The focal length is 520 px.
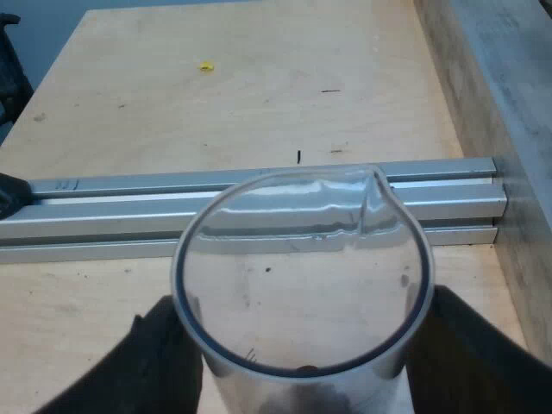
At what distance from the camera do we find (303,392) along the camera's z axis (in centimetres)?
8.4

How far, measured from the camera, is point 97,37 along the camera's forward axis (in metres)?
0.415

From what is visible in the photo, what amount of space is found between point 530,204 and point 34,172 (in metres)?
0.260

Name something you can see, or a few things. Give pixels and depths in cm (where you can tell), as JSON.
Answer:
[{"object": "aluminium rails", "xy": [112, 207], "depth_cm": 24.0}, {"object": "measuring glass", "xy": [302, 285]}, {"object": "wooden table", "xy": [259, 78], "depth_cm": 35.9}]

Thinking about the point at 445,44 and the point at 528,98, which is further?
the point at 445,44

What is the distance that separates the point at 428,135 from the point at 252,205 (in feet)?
0.684

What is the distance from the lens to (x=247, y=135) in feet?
1.037

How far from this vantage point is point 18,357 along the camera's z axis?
222mm

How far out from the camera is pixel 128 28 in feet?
1.382

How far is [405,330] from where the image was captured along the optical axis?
3.55 inches

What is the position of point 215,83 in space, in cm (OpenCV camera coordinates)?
(-4.6, -9.4, 35.9)

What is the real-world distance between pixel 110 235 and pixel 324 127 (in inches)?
5.60

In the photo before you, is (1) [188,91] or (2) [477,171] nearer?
(2) [477,171]

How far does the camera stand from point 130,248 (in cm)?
25.0

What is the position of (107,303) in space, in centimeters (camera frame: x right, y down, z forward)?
(-7.9, 3.8, 23.8)

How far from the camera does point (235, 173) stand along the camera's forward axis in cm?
24.9

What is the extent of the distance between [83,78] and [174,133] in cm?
10.3

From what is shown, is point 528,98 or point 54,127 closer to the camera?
point 528,98
